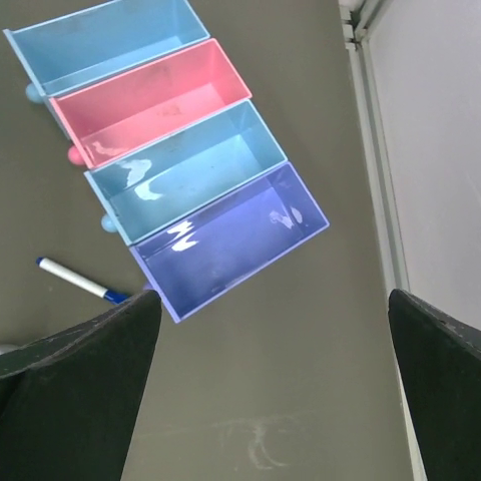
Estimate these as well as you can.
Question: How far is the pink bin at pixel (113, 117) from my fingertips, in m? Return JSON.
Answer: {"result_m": 0.350}

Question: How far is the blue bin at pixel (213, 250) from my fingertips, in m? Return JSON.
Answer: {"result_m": 0.276}

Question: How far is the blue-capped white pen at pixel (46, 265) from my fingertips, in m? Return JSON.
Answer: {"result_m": 0.315}

